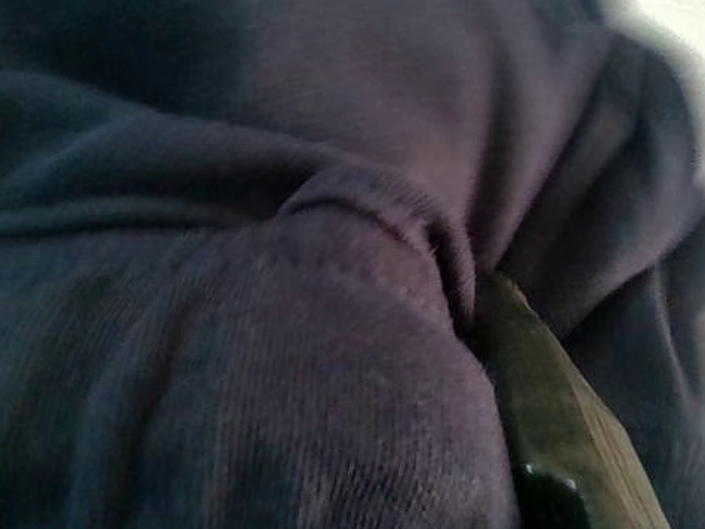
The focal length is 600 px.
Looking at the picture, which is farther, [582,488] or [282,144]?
[282,144]

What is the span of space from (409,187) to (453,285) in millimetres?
14

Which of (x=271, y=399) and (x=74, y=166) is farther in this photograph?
(x=74, y=166)

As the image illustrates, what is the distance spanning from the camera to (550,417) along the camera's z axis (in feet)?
0.20

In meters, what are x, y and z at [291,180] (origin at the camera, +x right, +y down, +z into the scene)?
(-0.008, -0.011, 0.076)

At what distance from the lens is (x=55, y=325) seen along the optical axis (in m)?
0.06

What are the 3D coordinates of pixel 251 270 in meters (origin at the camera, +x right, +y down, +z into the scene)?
(-0.011, 0.001, 0.063)

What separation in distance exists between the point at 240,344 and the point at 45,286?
26 mm

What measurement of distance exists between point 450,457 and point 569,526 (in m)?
0.01

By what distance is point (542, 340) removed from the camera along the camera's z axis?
0.07 meters

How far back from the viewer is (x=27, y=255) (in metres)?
0.07

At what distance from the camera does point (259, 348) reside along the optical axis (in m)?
0.06

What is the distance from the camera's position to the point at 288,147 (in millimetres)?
76

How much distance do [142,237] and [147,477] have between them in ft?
0.10

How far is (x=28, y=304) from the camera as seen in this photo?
0.216ft

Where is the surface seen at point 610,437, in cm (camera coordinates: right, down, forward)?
(2.7, 1.8, 6.1)

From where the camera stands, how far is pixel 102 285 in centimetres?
6.6

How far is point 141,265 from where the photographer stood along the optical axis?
68 mm
